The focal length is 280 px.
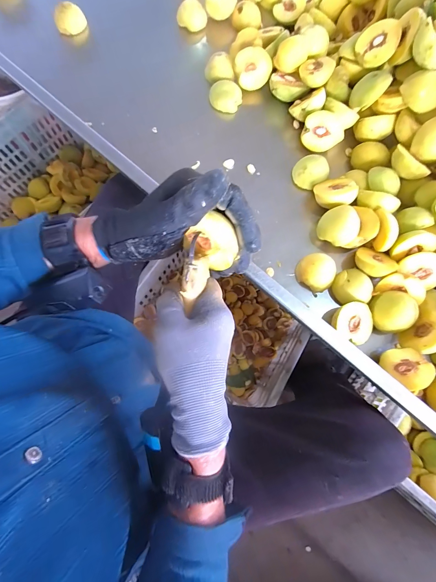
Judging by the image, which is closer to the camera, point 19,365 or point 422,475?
point 19,365

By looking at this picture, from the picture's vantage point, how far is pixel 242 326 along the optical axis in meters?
0.635

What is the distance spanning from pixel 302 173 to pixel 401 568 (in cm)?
98.0

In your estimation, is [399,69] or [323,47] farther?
[323,47]

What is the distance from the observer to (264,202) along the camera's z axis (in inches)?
19.16

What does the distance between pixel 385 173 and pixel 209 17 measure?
0.499 meters

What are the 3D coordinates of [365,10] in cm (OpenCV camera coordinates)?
(28.6, -54.4, 53.5)

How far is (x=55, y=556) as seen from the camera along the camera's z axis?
18.2cm

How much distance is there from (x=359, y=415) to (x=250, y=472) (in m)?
0.155

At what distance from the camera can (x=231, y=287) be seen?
66.4 cm

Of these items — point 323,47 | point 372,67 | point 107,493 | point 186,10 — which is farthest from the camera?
point 186,10

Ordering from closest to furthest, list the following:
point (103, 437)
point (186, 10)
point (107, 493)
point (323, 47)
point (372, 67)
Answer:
point (107, 493), point (103, 437), point (372, 67), point (323, 47), point (186, 10)

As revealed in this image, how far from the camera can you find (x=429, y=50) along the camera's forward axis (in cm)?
39.3

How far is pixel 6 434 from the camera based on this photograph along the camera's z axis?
0.200m

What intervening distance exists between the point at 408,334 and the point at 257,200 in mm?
317

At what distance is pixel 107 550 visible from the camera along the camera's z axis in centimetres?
20.6

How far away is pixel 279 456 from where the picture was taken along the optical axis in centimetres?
33.9

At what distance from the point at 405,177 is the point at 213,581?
56.8 centimetres

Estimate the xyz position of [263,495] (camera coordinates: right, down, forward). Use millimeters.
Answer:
(55, 245, 330)

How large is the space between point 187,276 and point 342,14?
0.675 m

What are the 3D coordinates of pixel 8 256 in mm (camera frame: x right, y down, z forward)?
(-195, -32, 257)

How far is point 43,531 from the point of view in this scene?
7.32 inches

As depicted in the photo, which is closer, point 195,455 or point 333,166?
point 195,455
